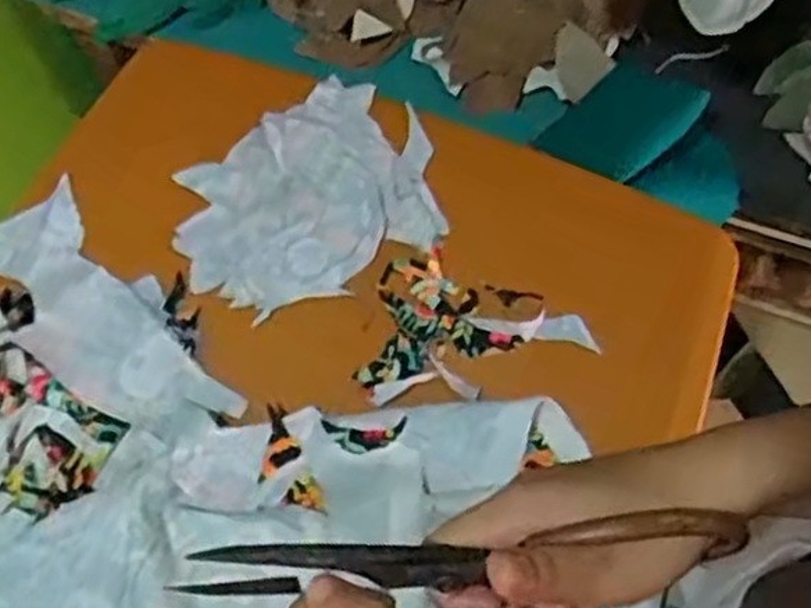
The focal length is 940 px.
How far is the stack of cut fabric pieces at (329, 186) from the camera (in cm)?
65.5
